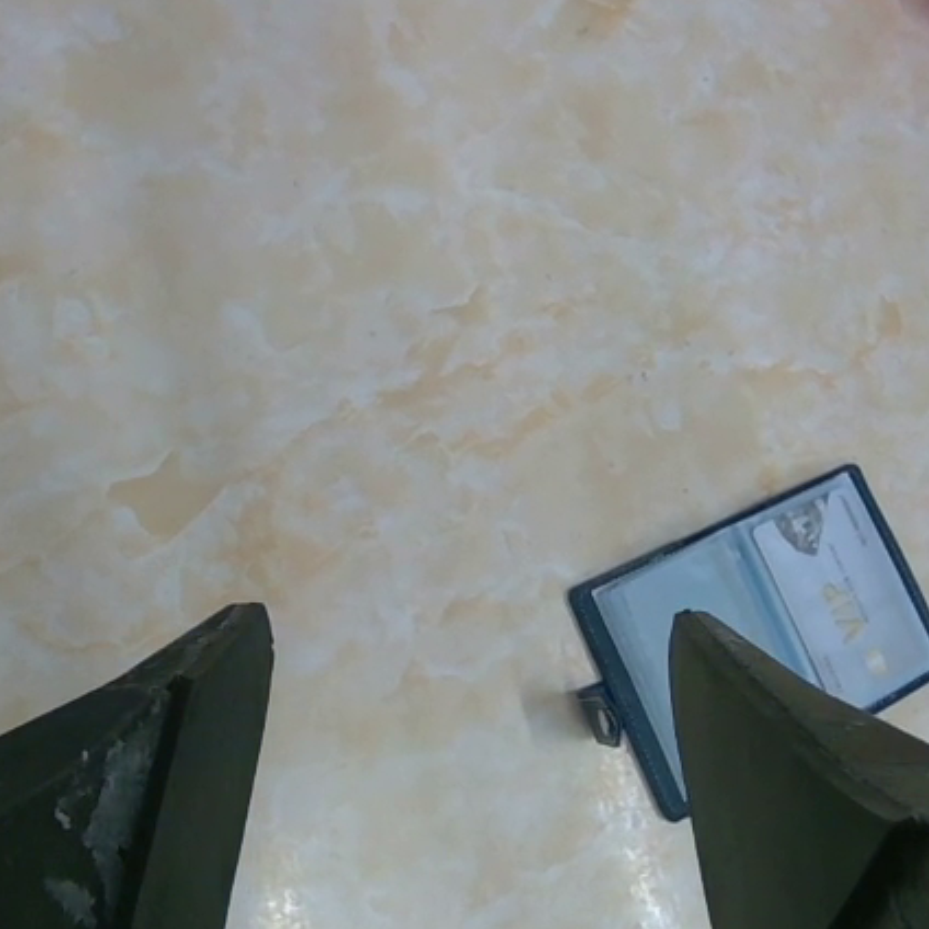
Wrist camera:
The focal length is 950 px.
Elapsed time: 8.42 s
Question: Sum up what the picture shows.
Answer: Two dark gripper fingers hover over a cream marbled surface where a dark-bordered card holder is lying.

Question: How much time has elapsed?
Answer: 8.42 s

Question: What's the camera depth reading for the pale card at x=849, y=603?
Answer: 415 mm

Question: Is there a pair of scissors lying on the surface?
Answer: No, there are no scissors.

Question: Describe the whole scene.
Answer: A glossy, marble-patterned surface in cream and tan fills most of the view, with two dark gripper fingers reaching in from the bottom corners. At the lower right lies a dark-edged holder with clear sleeves and a pale card inside, partly hidden by the right finger.

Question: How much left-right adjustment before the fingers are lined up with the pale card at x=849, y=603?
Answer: 170 mm right

